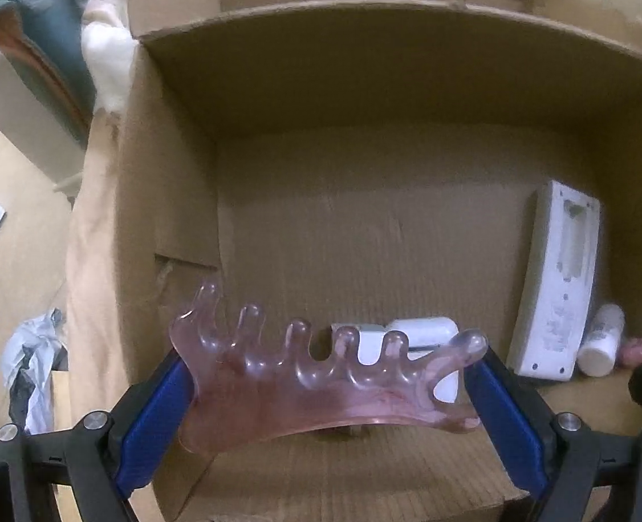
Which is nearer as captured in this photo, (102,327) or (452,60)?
(452,60)

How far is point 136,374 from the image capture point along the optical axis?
10.0 cm

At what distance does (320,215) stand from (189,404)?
13.4 centimetres

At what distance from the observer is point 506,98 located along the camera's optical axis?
170mm

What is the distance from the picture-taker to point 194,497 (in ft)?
0.367

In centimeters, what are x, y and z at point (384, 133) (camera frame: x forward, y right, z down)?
(20.5, 3.9, -7.9)

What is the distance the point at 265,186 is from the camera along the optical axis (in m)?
0.205

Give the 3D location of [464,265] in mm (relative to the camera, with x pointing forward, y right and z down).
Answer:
(197, 86, 3)

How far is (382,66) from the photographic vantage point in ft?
0.469

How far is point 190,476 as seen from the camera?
11.9 cm

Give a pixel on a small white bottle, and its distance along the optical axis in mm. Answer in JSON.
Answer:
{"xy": [601, 340], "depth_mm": 161}

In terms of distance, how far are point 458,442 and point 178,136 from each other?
19.7cm

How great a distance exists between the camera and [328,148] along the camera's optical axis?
206 mm

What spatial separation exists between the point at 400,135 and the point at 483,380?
0.160 m

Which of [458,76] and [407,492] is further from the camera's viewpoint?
[458,76]

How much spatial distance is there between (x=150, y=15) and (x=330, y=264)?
16.2 cm

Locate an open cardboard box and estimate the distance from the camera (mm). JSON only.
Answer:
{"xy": [393, 89], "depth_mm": 164}

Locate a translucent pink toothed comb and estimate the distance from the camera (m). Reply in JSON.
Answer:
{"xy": [325, 374], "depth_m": 0.102}

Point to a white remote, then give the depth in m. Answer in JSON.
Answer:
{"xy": [559, 283], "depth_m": 0.177}

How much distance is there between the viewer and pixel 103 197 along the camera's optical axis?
27.8 centimetres
